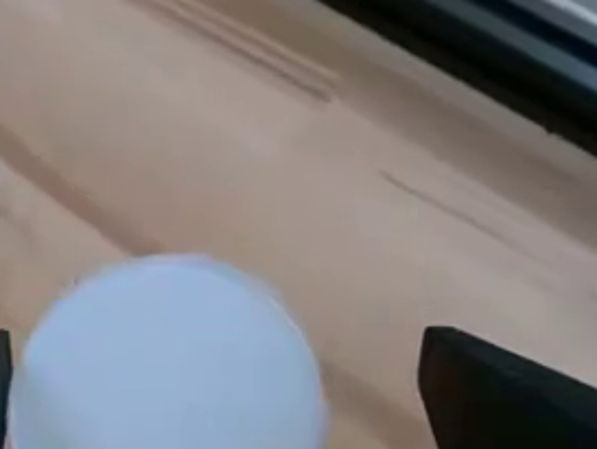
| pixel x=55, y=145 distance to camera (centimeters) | 18.4 |
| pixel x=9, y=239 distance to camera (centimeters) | 17.1 |
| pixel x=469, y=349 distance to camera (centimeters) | 10.1 |
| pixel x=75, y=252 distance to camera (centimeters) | 17.2 |
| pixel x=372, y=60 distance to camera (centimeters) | 20.9 |
